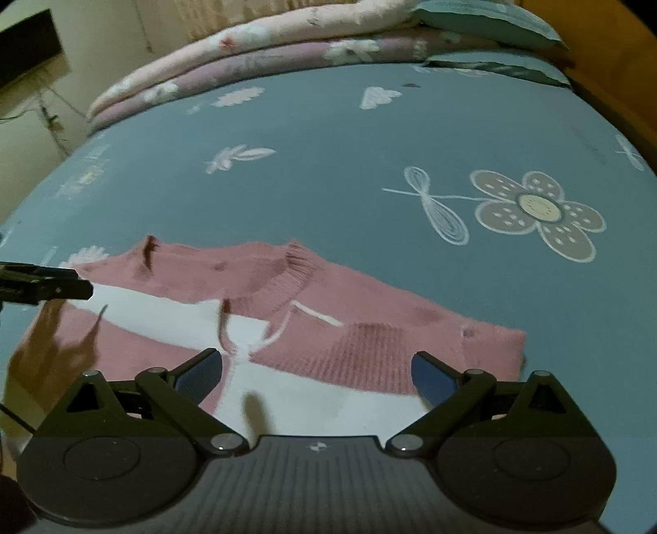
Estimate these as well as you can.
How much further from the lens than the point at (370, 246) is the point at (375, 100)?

22.4 centimetres more distance.

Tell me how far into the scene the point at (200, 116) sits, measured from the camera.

About 63.6 centimetres from the camera.

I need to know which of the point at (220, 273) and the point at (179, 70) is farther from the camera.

The point at (179, 70) is more distant.

